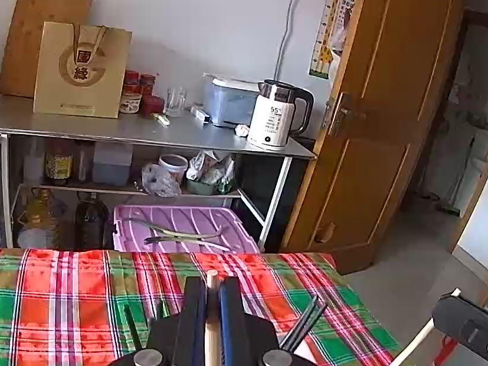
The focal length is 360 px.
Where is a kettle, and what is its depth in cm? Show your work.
Location: (269, 127)
Edges: (274, 149), (288, 84)
Size in the image = √((288 − 274)² + (149 − 84)²) = 66 px
Real size ≈ 24.2 cm
Distance = focal length × real size ÷ size in the image = 360 × 24.2 ÷ 66 = 132.0 cm
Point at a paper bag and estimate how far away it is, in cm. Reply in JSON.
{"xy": [82, 61], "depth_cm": 110.0}
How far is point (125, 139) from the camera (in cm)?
110.1
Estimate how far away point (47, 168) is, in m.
1.349
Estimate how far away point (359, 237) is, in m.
1.841
